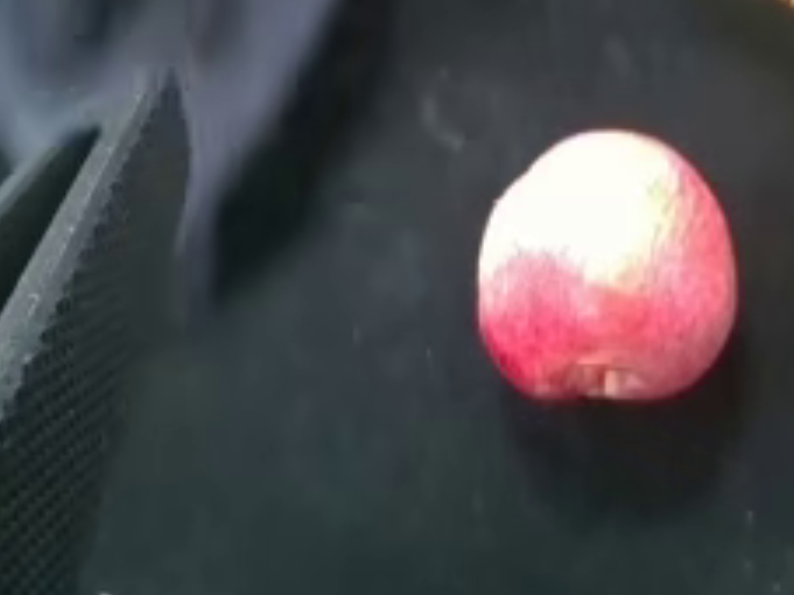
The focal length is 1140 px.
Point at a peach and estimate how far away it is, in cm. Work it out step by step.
Pixel: (606, 264)
Opposite edges: (606, 131), (606, 397)
Span in pixels = 397 - 131 = 266 px
True span ≈ 6.8 cm
Depth = focal length × true span / span in pixels = 1140 × 6.8 / 266 = 29.1 cm
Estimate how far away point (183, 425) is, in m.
0.341
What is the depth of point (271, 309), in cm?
35.2
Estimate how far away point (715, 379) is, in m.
0.323
